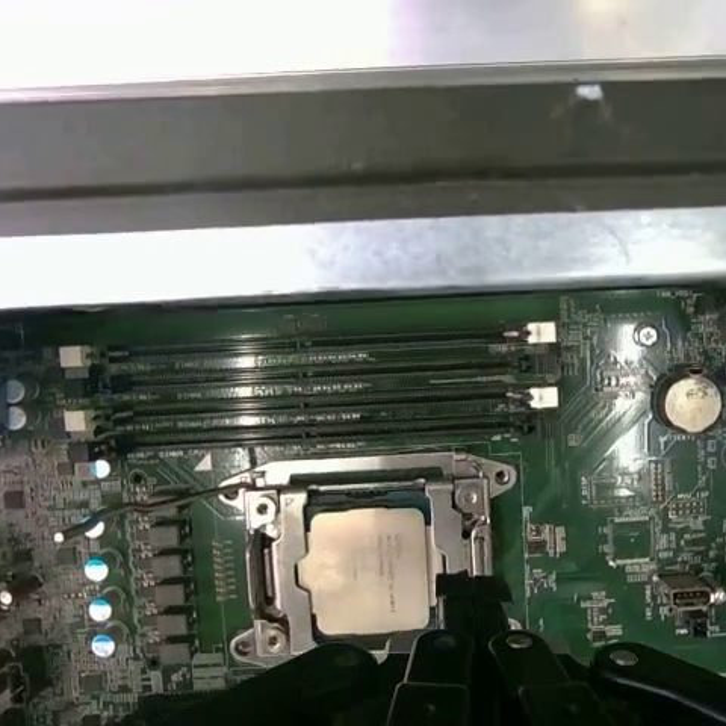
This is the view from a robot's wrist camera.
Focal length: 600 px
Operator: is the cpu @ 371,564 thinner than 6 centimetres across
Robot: yes
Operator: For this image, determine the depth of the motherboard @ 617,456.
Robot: 21.3 centimetres
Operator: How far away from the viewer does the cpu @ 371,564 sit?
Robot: 20.4 centimetres
